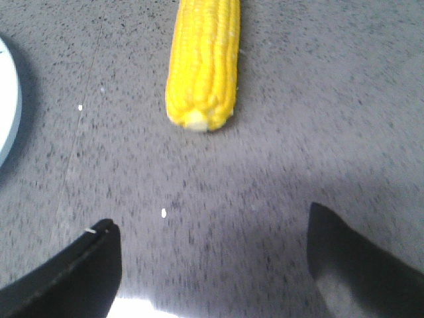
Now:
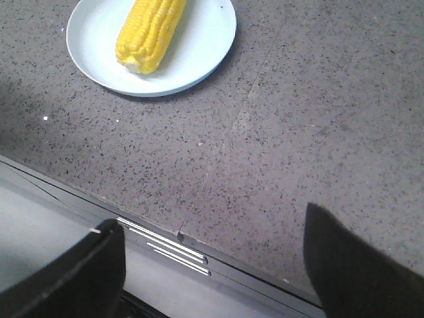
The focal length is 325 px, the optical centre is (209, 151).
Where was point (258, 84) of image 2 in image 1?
[77, 155]
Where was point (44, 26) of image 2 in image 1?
out of view
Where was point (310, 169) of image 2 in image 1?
[169, 268]
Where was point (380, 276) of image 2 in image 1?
on the gripper
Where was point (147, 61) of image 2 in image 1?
out of view
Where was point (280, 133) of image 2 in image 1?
[120, 224]
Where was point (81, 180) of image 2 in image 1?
out of view
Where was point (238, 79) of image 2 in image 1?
[48, 155]
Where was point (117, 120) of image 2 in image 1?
out of view
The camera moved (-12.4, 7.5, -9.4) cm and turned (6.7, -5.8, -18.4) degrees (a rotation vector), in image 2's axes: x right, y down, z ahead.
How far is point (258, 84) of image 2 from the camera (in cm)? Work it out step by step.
Match in image 1: (77, 155)
Lens distortion: small
Without the rotation = (77, 155) rotated by (-6.7, 5.8, 18.4) degrees = (113, 156)
Disparity in x = 113 - 258 = -145 px
Pixels from centre = 113 - 209 = -96 px
Depth = (focal length * move right - pixels from centre * move ahead) / disparity = (325 * (-12.4) - (-96) * (-9.4)) / (-145) = (-4030 - 902.4) / (-145) = -4932.4 / (-145) = 34.0 cm
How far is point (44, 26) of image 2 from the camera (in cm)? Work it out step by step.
Match in image 1: out of view, so can't triangulate
Depth by eye ≈ 38.7 cm
